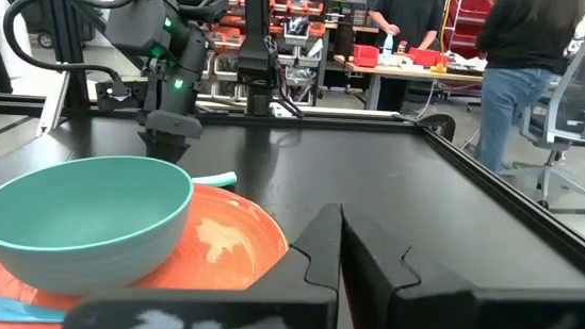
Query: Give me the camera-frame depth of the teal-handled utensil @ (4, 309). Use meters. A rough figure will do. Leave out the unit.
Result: 0.25
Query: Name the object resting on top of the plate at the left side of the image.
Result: A teal bowl
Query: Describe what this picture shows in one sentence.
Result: A robot workspace with dishes on a dark tabletop, black gripper fingers in the foreground, another robot arm behind, and people in a workshop in the background.
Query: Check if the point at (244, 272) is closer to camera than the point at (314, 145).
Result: Yes.
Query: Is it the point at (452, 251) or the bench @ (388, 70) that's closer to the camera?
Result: point at (452, 251)
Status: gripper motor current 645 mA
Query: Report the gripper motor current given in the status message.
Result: 645 mA
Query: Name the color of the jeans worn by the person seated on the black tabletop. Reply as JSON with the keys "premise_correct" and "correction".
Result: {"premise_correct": false, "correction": "Nobody is seated on the black tabletop; the person in blue jeans is standing beyond it, near an office chair."}
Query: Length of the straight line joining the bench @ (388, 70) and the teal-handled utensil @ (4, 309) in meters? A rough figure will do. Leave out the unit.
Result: 2.04
